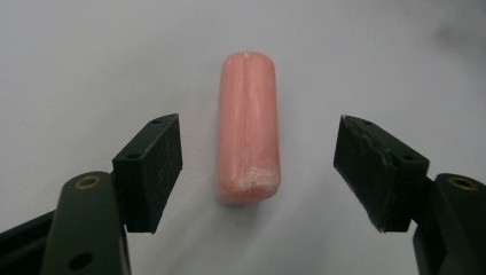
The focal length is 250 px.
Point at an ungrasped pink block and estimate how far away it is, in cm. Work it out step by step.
Location: (247, 125)
Edge pixels: (248, 52), (248, 203)
Apparent size = 203 − 52 = 151 px
Physical size ≈ 7.9 cm
Distance from the camera = focal length × physical size ÷ apparent size = 250 × 7.9 ÷ 151 = 13.1 cm
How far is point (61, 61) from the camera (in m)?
0.18
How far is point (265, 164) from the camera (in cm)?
11.3
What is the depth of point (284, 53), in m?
0.20
